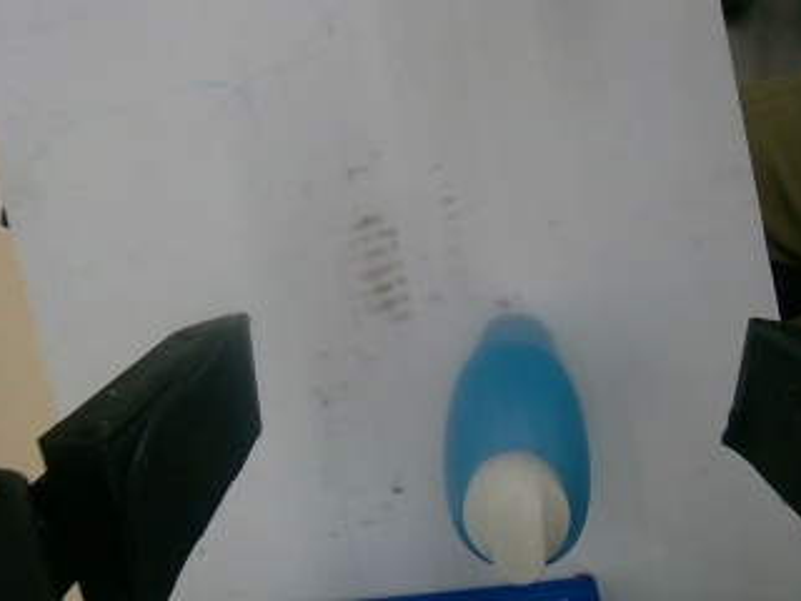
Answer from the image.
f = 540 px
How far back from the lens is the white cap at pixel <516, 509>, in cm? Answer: Its depth is about 15.9 cm.
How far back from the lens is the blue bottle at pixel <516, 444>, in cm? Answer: Its depth is about 18.4 cm.
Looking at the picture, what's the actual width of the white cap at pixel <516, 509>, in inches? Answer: About 1.3 in across.
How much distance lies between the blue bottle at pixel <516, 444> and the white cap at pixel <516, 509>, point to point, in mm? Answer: Close to 29 mm.
